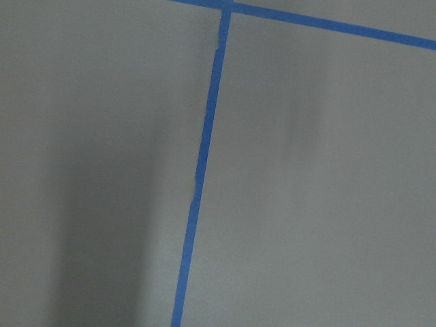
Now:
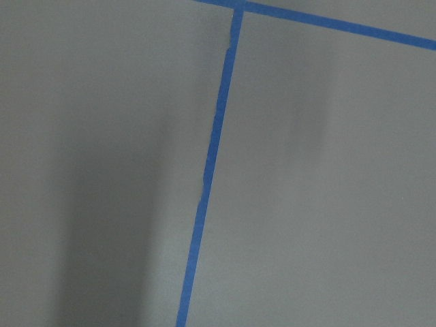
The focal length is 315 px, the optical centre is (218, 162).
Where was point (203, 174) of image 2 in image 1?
[195, 174]
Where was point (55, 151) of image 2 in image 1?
[48, 154]
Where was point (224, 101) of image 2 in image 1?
[214, 101]
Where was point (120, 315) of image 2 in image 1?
[116, 315]
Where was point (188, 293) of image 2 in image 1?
[182, 292]
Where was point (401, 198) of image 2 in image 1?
[391, 193]
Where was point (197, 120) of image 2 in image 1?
[188, 121]
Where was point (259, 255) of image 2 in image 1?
[252, 252]
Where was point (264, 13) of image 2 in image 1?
[252, 13]
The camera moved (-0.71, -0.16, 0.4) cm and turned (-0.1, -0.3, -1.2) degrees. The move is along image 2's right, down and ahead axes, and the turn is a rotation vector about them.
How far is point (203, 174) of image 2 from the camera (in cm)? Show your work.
In image 1: (195, 174)
Lens distortion: small
With the camera's turn undone = (195, 174) rotated by (0.1, 0.3, 1.2) degrees = (196, 173)
Shift in x = 196 − 203 = -7 px, too small to triangulate
Estimated depth ≈ 32.3 cm
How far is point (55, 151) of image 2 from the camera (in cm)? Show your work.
In image 1: (48, 154)
Lens distortion: small
With the camera's turn undone = (48, 154) rotated by (0.1, 0.3, 1.2) degrees = (50, 150)
Shift in x = 50 − 55 = -5 px, too small to triangulate
Estimated depth ≈ 31.5 cm
